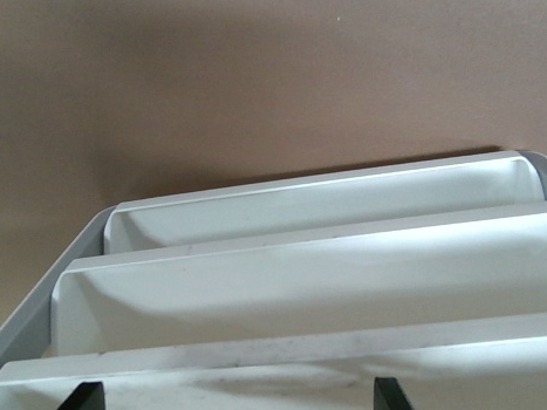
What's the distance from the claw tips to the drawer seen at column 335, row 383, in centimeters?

About 3.4 cm

